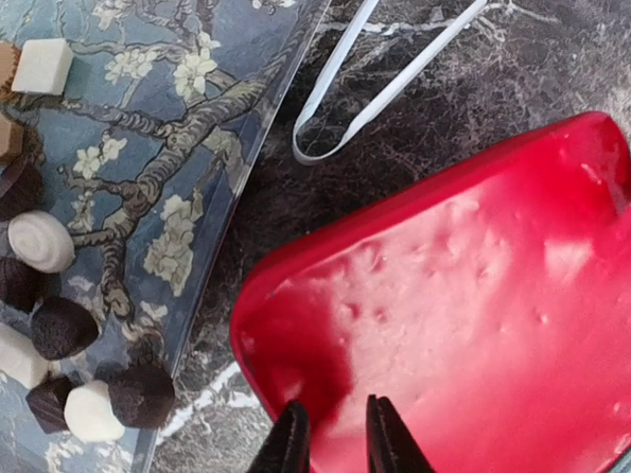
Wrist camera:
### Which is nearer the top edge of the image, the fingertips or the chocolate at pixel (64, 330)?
the chocolate at pixel (64, 330)

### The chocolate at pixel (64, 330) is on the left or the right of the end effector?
left

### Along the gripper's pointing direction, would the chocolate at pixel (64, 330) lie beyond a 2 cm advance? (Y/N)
Y

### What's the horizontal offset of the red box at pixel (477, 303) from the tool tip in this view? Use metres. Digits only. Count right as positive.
0.046

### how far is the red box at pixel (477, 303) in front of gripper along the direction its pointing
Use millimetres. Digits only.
29

